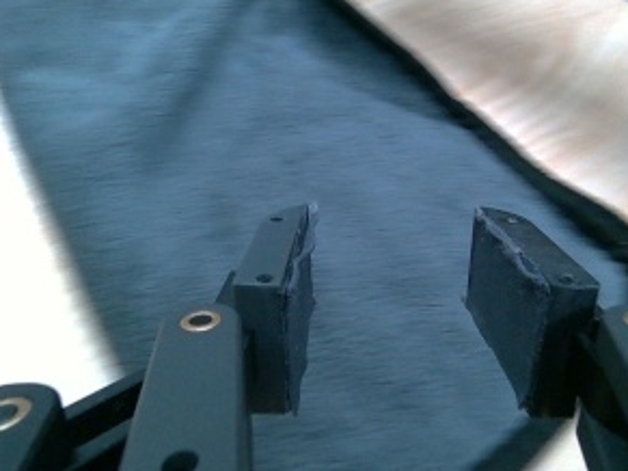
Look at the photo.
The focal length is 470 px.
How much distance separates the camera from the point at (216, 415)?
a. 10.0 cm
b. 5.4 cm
b
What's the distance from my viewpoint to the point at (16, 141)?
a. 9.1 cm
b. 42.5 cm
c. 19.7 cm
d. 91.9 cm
c
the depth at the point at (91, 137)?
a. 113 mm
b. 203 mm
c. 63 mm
b
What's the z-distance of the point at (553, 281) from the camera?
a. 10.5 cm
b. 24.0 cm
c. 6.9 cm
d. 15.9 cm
c
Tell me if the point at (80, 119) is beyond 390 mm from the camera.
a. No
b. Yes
a
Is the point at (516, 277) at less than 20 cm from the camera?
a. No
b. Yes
b
